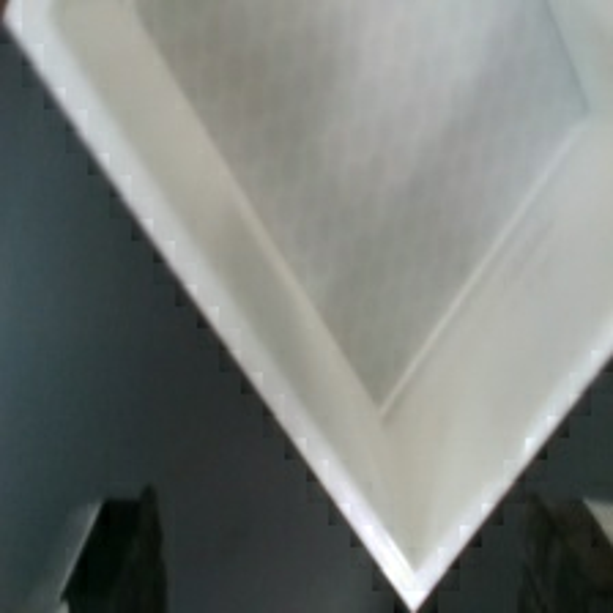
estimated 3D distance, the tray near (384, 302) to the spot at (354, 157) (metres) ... 0.03
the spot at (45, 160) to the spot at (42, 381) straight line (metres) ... 0.04
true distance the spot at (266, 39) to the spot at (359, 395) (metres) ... 0.06
